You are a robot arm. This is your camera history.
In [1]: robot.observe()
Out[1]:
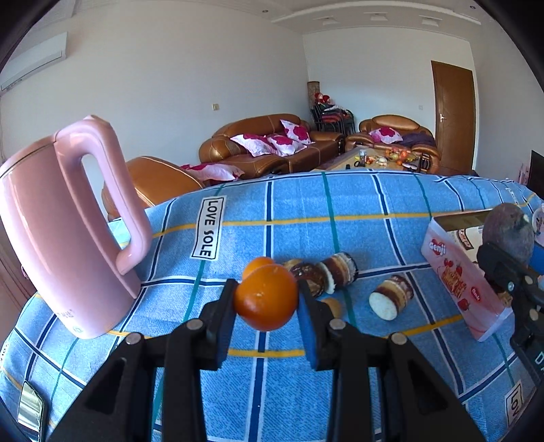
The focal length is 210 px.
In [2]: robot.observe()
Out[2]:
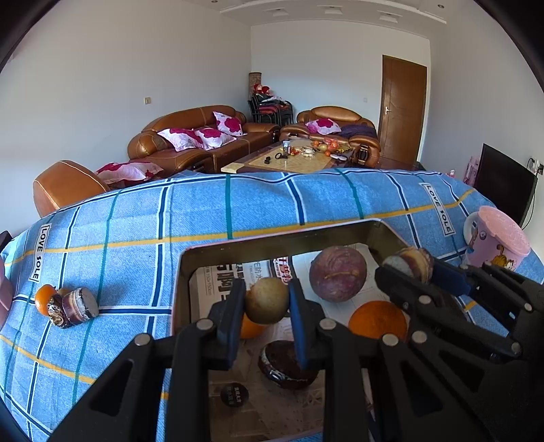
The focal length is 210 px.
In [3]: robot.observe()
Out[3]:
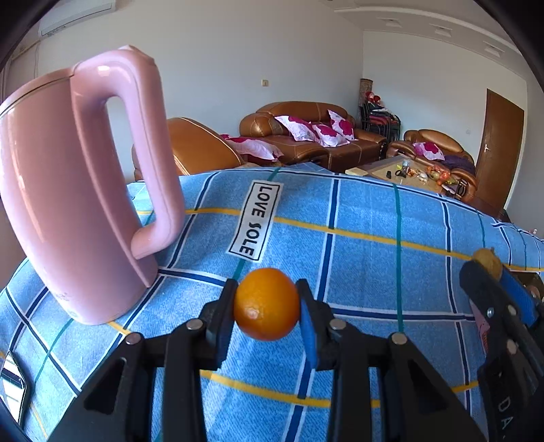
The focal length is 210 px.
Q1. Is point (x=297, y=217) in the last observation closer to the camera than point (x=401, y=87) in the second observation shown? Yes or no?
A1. Yes.

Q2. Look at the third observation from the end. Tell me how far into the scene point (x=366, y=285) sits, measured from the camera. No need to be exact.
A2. 0.19 metres.

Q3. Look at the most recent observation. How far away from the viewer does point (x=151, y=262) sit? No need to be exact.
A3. 0.19 metres.

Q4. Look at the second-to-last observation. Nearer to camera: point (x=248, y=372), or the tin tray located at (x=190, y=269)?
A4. Point (x=248, y=372).

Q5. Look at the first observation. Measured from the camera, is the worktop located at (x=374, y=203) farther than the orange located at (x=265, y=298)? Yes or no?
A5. Yes.

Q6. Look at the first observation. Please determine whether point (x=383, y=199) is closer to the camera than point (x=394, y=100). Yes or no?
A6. Yes.

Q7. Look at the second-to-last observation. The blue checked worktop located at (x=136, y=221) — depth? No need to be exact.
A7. 0.21 metres.

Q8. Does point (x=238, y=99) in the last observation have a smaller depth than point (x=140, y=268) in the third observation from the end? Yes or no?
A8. No.

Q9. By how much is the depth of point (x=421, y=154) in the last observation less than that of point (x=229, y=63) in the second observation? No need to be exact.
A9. 0.50 metres.

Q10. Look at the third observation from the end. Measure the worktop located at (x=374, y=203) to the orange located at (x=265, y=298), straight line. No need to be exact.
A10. 0.23 metres.

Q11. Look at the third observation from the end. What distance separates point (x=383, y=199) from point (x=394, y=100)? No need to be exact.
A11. 4.20 metres.

